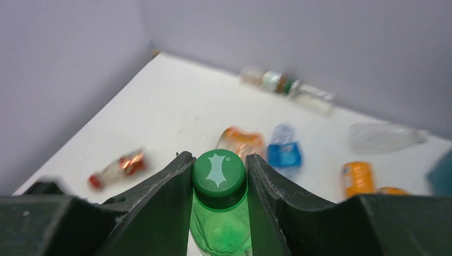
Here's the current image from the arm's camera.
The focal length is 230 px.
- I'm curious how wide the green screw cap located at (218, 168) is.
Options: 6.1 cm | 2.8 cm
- 2.8 cm
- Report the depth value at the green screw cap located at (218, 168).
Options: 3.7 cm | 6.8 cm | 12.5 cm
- 12.5 cm
